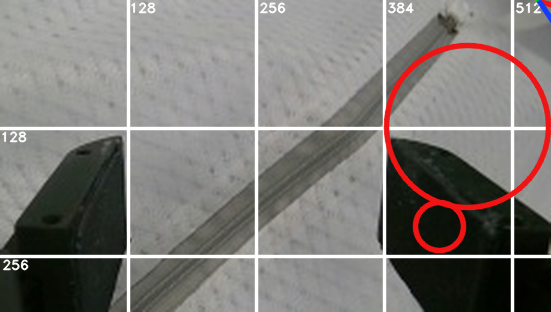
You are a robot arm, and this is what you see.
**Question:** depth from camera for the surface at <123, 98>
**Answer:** 165 mm

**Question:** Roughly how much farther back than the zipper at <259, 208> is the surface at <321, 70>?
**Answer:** 41 mm

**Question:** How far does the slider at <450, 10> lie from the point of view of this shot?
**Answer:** 268 mm

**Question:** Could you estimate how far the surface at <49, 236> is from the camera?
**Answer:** 70 mm

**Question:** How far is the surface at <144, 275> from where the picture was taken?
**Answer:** 145 mm

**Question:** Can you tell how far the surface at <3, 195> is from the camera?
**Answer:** 134 mm

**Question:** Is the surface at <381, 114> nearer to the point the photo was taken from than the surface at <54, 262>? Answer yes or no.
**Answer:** No

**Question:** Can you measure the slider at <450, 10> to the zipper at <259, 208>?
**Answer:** 162 mm

